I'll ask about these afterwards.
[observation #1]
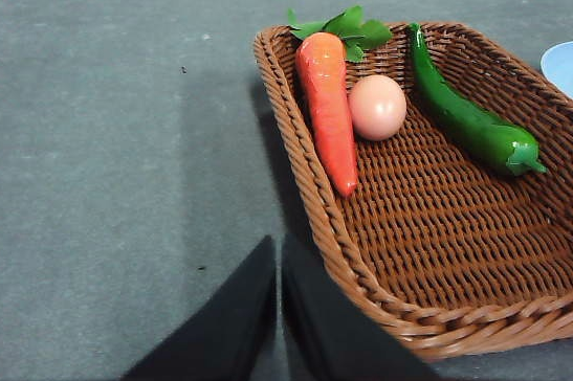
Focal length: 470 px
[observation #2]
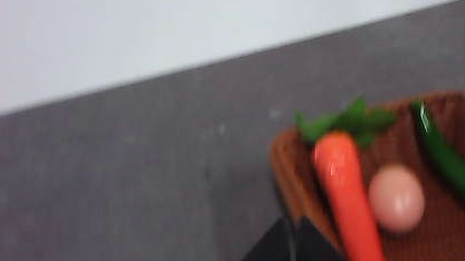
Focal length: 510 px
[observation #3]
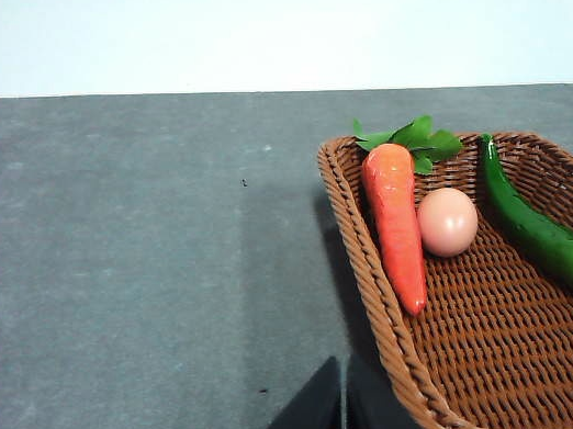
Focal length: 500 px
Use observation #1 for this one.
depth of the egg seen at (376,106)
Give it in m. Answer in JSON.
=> {"value_m": 0.336}
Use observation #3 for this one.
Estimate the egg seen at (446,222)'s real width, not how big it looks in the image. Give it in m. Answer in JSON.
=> {"value_m": 0.042}
